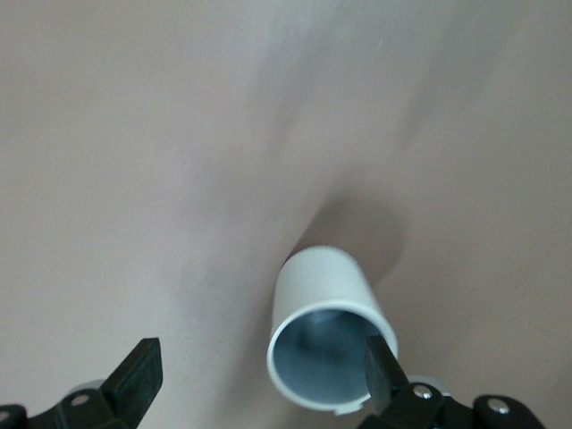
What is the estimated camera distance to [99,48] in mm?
258

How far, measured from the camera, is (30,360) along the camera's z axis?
13.61 inches

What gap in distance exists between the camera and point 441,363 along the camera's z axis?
0.346m

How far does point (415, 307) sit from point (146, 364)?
0.865ft

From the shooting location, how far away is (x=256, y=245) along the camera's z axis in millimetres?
310

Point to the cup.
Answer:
(323,340)

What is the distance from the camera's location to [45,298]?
32.5 cm

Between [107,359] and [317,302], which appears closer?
[317,302]

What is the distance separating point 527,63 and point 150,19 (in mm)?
285

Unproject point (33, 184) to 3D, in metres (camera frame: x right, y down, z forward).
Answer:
(-0.217, -0.027, 0.292)

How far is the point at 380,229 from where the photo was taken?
304 millimetres

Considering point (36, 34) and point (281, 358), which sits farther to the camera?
point (36, 34)

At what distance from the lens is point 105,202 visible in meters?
0.297

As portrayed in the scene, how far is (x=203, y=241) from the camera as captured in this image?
30.9cm

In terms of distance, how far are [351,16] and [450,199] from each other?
16.6 centimetres

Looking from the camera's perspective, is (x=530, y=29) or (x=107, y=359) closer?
(x=530, y=29)

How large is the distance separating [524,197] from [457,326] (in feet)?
0.442

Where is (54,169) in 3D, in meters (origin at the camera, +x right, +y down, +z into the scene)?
(-0.196, -0.039, 0.287)
